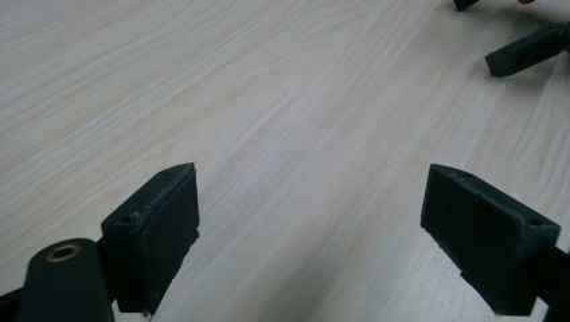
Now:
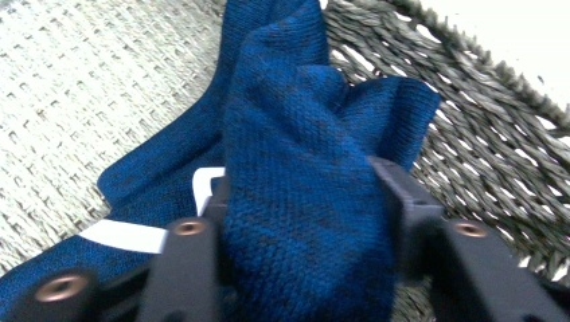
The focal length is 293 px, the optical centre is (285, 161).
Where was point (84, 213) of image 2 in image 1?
out of view
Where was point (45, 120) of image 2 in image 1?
out of view
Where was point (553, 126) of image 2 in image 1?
out of view
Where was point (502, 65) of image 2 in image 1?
out of view
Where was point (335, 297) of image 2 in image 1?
moved
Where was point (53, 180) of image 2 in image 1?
out of view
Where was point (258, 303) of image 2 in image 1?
moved
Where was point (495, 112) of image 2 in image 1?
out of view
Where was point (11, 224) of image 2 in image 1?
out of view
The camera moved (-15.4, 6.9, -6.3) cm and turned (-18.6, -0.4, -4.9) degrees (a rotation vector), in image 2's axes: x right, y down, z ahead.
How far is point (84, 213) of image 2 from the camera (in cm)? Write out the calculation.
Match in image 1: out of view, so can't triangulate
Depth by eye ~ 17.7 cm
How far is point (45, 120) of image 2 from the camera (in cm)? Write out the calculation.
Match in image 1: out of view, so can't triangulate
Depth by eye ~ 19.0 cm
